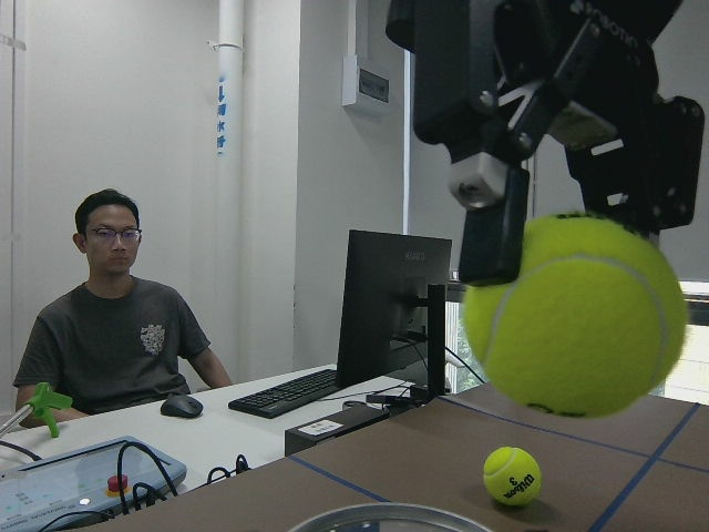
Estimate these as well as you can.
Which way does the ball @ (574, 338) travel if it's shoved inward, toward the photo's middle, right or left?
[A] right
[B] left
B
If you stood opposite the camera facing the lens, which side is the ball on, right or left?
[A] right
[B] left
B
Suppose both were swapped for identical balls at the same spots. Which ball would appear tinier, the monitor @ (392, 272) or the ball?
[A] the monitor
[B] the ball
A
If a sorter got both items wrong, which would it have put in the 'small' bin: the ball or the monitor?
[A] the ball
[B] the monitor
B
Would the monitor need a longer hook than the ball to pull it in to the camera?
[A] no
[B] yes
B
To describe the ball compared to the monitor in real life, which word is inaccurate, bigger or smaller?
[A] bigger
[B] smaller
A
